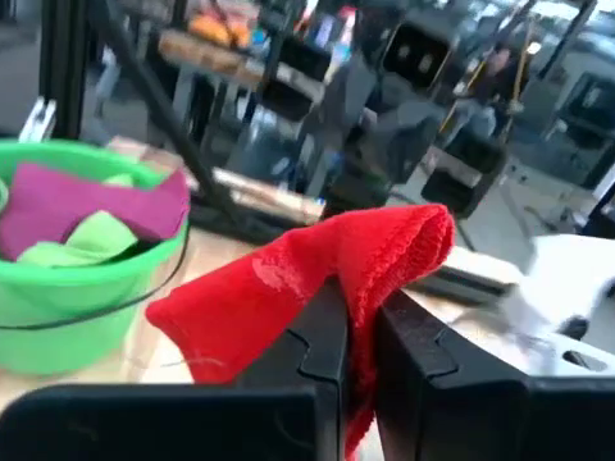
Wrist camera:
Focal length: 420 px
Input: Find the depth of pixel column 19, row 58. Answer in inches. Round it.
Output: Approximately 111 in.
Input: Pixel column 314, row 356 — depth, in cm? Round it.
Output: I'd estimate 6 cm.
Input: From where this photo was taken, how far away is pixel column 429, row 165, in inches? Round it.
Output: 12 in or so.
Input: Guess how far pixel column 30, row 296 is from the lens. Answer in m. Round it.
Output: Maybe 0.24 m.
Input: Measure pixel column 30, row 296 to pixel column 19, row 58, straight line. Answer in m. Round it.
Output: Looks like 3.34 m.
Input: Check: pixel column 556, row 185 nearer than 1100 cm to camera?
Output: yes
